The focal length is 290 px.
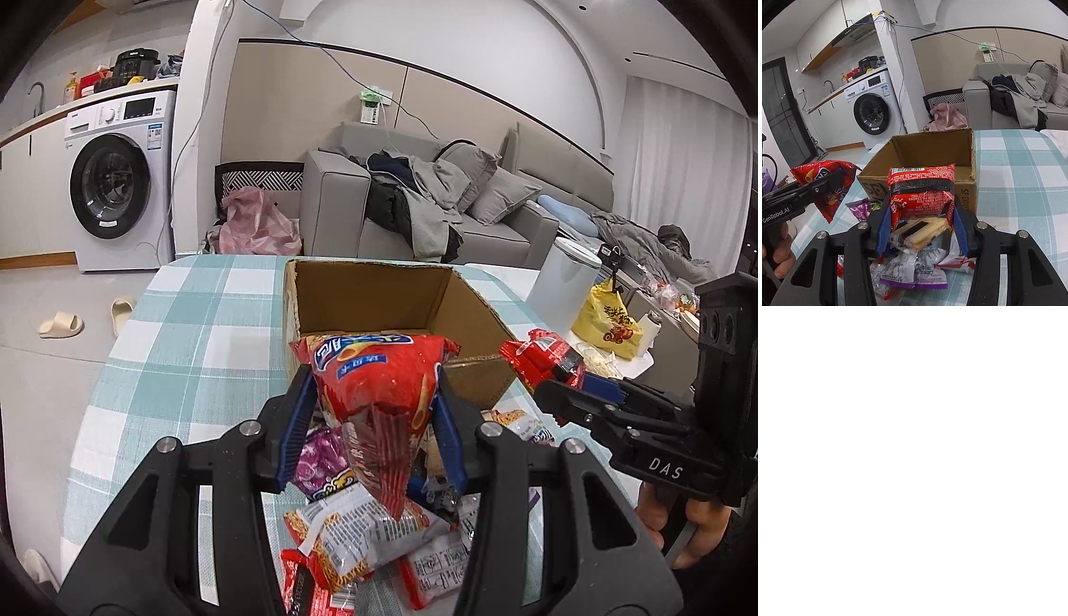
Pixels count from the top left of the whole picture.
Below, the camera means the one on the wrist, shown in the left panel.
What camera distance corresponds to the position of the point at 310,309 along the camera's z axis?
392mm

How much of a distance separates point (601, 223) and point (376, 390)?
3161 mm

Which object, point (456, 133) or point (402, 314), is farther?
point (456, 133)

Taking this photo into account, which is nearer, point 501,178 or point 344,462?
point 344,462

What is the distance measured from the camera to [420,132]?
1.969 metres

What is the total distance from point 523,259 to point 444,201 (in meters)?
0.716

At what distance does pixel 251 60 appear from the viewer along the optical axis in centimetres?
136.0

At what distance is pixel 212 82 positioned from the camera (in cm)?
109.1

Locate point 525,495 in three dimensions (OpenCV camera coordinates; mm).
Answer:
(36, 46, 49)

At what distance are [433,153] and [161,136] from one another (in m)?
1.787

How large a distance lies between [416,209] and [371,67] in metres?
1.246

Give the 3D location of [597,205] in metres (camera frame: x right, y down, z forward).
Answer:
(2.902, -1.166, 2.759)

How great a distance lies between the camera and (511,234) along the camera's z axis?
5.776ft

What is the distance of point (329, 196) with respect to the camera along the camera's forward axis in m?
1.240

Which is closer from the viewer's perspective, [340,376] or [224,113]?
[340,376]

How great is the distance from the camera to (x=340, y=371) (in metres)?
0.100

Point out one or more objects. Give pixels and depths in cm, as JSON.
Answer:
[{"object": "open cardboard box", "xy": [379, 294], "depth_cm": 40.6}, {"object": "red chip bag", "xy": [379, 375], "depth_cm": 9.4}, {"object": "checked tablecloth", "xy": [190, 341], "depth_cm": 36.0}]

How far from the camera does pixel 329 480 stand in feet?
0.708
